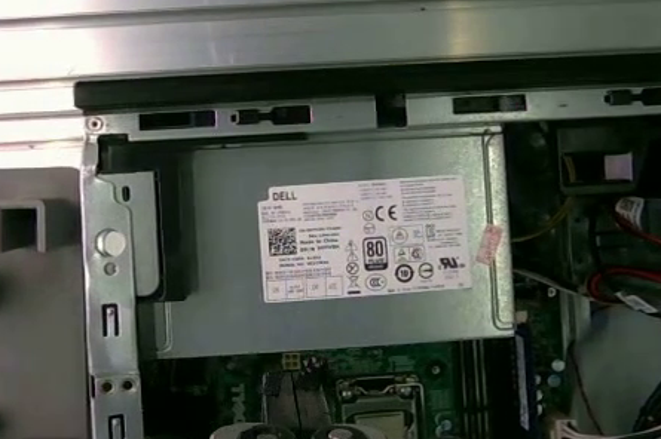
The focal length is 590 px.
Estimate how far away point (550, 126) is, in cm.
22.0
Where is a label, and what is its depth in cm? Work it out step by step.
Location: (354, 239)
Endpoints: (261, 245), (466, 232)
Size in pixels = sqrt((466 - 261)**2 + (245 - 232)**2) = 205 px
True size ~ 7.6 cm
Depth = focal length * true size / size in pixels = 590 * 7.6 / 205 = 21.9 cm
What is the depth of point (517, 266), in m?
0.360
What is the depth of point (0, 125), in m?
0.374
